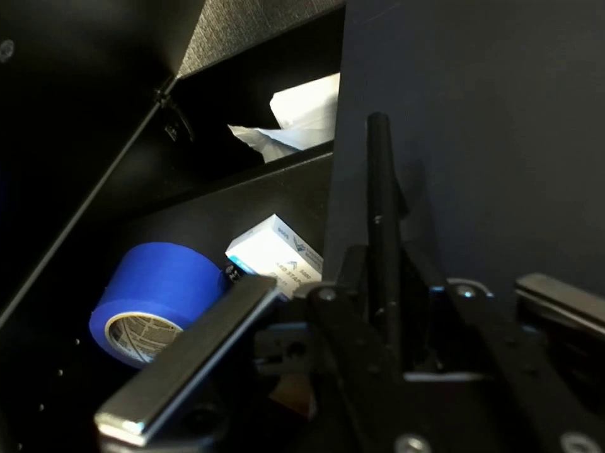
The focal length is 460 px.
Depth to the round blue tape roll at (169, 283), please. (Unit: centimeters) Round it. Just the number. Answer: 41
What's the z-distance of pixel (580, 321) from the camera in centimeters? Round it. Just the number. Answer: 11
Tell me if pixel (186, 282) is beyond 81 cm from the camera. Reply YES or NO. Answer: NO
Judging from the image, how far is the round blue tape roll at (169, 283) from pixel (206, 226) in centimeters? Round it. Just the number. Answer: 6
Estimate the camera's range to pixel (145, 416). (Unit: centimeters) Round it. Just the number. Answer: 8
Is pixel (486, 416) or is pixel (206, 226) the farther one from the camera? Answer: pixel (206, 226)
